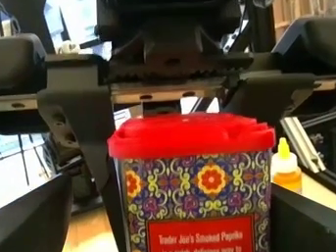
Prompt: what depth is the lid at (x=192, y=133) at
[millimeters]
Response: 86 mm or so.

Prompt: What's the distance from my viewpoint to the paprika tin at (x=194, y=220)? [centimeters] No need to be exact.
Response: Around 9 cm.

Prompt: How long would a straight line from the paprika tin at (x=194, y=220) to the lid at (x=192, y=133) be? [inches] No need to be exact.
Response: approx 1 in

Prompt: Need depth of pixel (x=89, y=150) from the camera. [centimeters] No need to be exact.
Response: Its depth is about 13 cm.

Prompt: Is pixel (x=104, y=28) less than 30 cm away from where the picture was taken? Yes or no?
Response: Yes.

